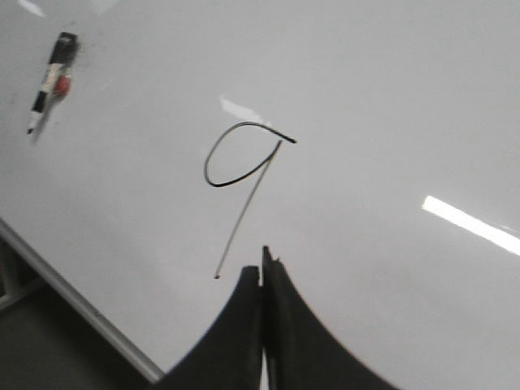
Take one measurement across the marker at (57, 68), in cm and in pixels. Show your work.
Real size ≈ 13.7 cm
Endpoints: (35, 127), (71, 33)
Size in the image = √((71 − 35)² + (127 − 33)²) = 101 px
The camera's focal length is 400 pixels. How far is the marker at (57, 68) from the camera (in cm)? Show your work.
Depth = focal length × real size / size in the image = 400 × 13.7 / 101 = 54.3 cm
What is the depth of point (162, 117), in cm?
47.6
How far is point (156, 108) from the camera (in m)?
0.48
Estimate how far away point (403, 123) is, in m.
0.36
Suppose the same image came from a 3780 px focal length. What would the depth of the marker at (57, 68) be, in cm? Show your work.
Depth = focal length × real size / size in the image = 3780 × 13.7 / 101 = 512.7 cm
